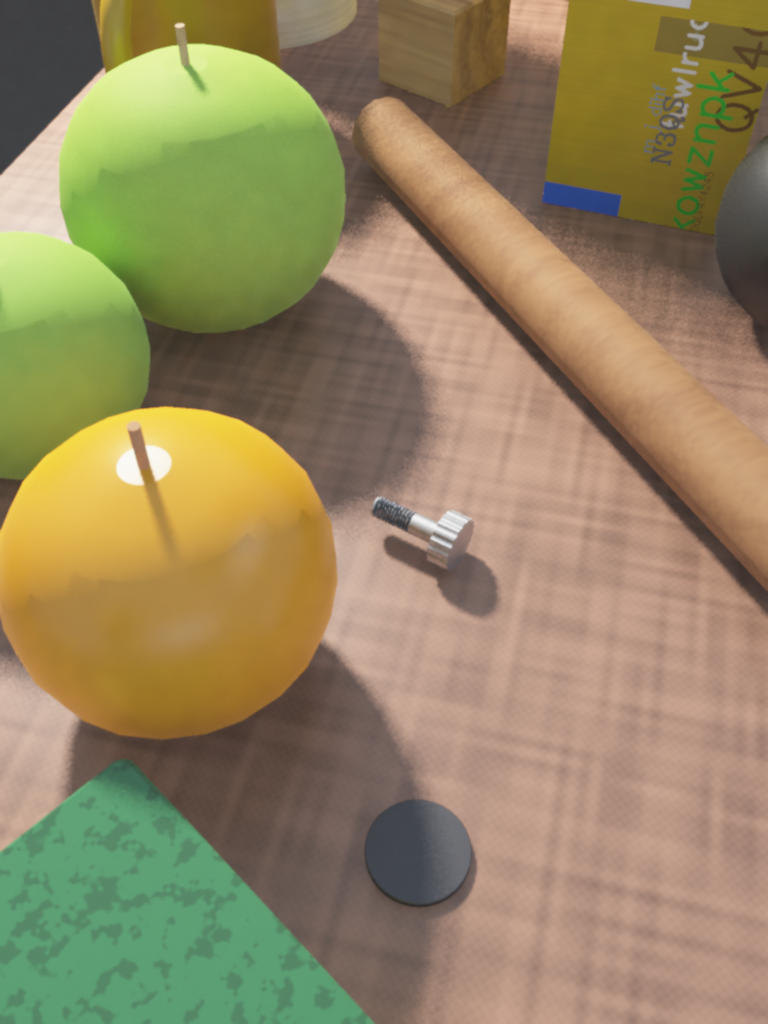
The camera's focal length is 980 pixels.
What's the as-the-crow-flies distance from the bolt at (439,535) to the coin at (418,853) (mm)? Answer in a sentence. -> The actual distance between the bolt at (439,535) and the coin at (418,853) is close to 76mm.
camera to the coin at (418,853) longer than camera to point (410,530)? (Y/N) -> N
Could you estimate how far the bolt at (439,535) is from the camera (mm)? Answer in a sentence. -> The bolt at (439,535) appears at a camera distance of 242mm.
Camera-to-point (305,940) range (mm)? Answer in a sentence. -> The depth at point (305,940) is 191mm.
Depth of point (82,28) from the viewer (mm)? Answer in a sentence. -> The distance between the lens and point (82,28) is 2525mm.
